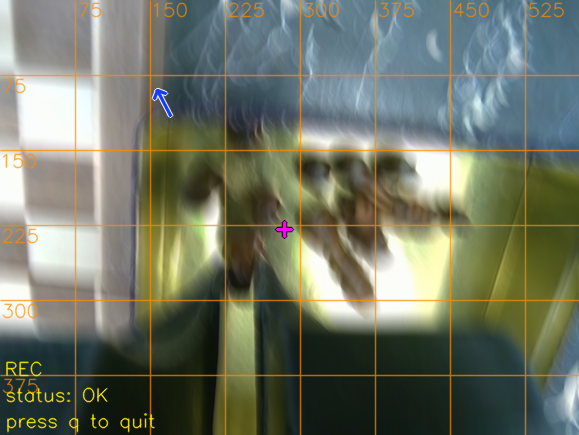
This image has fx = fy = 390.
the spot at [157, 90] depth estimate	16.6 centimetres
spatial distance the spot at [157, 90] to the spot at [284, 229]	8.6 centimetres
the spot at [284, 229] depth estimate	19.2 centimetres
